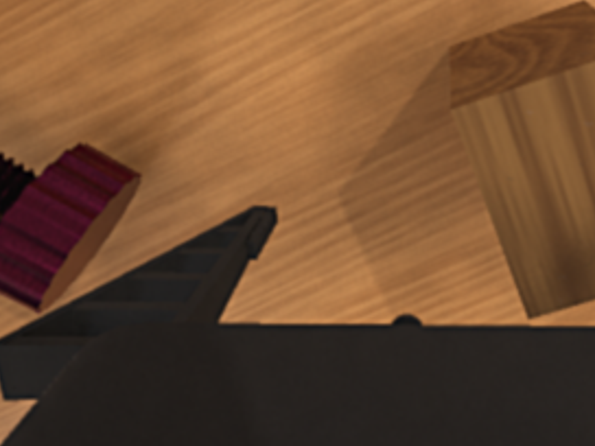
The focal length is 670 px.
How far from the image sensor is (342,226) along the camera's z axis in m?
0.23

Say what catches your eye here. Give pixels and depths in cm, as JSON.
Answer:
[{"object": "block", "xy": [569, 158], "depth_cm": 14.1}]

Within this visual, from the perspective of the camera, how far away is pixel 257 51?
8.32 inches

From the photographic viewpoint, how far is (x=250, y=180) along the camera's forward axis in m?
0.23

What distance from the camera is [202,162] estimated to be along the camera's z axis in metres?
0.23

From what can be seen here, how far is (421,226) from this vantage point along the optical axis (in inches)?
8.98
